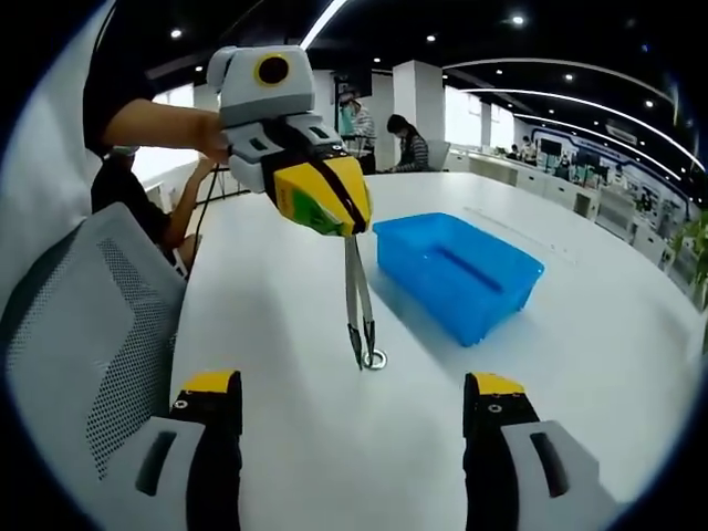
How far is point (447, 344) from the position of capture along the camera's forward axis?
18.0 centimetres

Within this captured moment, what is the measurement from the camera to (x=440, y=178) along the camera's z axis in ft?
2.706

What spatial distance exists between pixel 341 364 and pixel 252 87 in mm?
219

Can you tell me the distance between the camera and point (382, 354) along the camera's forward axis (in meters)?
0.175

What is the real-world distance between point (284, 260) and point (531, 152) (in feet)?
18.956

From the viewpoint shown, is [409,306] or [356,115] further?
[356,115]

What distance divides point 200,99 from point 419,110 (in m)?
4.034

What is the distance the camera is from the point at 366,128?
6.091 feet

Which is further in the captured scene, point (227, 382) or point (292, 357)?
point (292, 357)

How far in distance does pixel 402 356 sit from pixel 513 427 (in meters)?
0.123

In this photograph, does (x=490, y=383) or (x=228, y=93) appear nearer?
(x=490, y=383)

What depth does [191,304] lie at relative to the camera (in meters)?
0.223

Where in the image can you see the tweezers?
[356,293]

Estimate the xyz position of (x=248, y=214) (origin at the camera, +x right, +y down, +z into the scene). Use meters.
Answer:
(-0.251, -0.133, 0.496)

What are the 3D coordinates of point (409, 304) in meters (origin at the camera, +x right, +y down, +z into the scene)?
(0.054, 0.034, 0.226)

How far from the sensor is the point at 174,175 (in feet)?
10.017

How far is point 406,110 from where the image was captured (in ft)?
11.620

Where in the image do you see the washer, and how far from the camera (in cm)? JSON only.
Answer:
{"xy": [376, 358], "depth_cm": 17.2}

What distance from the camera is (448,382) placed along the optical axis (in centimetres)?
14.9
